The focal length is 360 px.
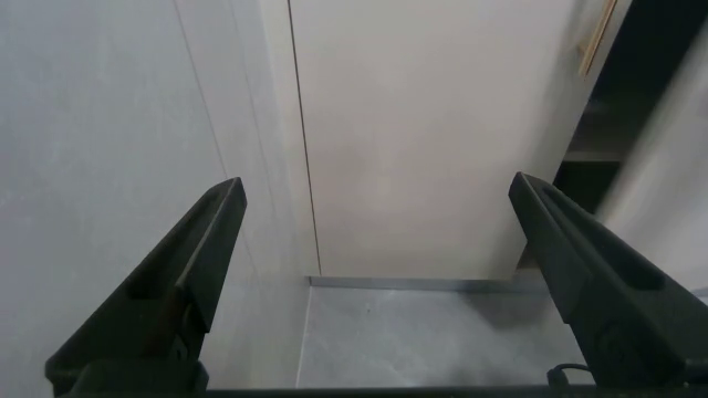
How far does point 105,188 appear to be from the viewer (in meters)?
0.21

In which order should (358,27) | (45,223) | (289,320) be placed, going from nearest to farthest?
(45,223) → (358,27) → (289,320)

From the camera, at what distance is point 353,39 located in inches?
19.88

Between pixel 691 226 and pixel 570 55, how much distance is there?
19.54 inches

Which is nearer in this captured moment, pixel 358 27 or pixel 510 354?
pixel 358 27

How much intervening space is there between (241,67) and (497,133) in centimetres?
40.9

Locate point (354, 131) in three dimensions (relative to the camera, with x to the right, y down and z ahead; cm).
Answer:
(0.1, -12.1, 59.7)

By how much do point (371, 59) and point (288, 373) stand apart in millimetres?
548

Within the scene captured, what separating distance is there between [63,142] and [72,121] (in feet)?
0.04

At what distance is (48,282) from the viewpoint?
177 mm

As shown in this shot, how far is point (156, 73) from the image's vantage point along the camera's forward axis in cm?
26.4

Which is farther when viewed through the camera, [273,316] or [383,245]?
[383,245]

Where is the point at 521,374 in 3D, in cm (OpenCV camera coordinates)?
(33.6, 34.2, 71.9)

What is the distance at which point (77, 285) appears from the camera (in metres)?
0.19

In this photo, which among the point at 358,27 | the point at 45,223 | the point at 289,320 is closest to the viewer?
the point at 45,223

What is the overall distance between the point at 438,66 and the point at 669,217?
0.58 metres

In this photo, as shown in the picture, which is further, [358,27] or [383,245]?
[383,245]

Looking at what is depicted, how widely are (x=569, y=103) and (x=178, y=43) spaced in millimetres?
549

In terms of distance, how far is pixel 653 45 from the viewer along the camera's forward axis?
50.2cm

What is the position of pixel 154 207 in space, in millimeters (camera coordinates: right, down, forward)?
(-145, 2, 261)

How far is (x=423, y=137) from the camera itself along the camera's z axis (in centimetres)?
60.1

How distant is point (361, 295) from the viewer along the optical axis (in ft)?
2.82

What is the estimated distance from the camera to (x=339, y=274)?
2.765ft
